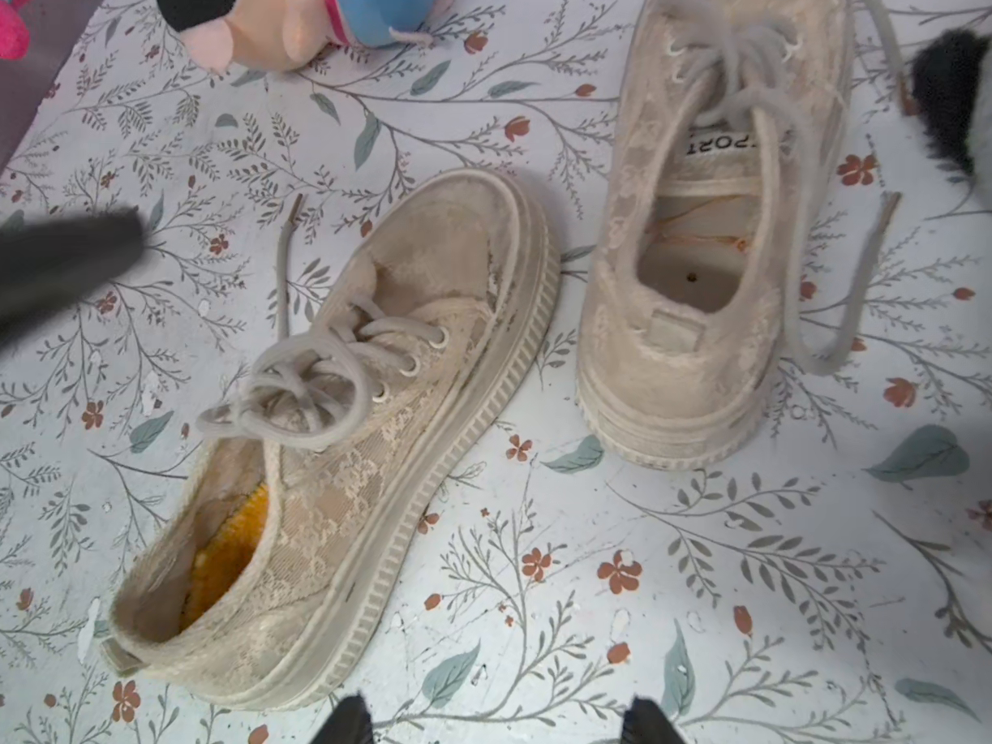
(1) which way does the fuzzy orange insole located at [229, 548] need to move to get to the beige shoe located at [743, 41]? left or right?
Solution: Right.
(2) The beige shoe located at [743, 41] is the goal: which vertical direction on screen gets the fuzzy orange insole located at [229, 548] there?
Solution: Up.
